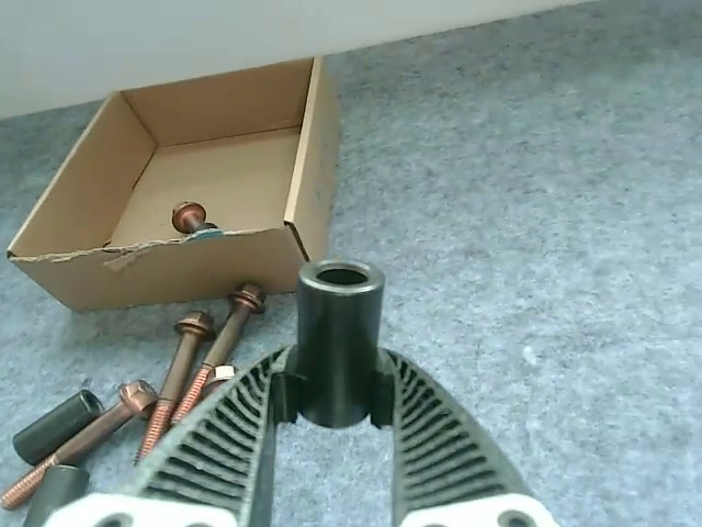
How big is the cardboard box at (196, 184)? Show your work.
True size ≈ 16.3 cm
Edge pixels: (40, 199), (334, 172)
Apparent size = √((334 − 40)² + (199 − 172)²) = 295 px
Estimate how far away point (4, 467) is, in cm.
22.8
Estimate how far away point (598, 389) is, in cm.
19.6
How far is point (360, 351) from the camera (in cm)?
10.3
